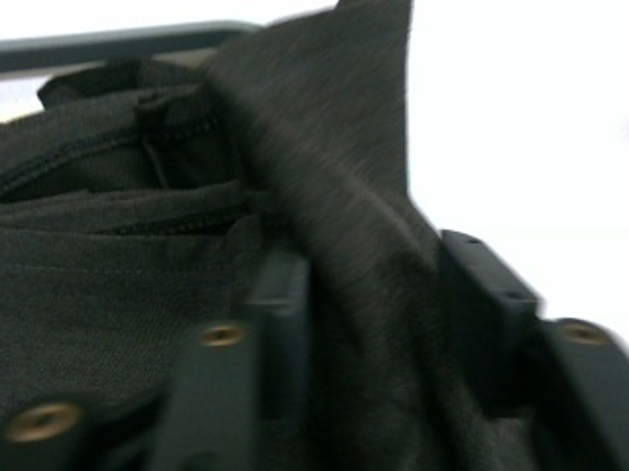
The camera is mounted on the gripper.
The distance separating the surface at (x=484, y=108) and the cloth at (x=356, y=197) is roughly 0.216 meters.
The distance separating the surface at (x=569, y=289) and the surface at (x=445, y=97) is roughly 0.149 meters.
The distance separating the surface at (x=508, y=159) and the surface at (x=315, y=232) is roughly 0.219 meters.
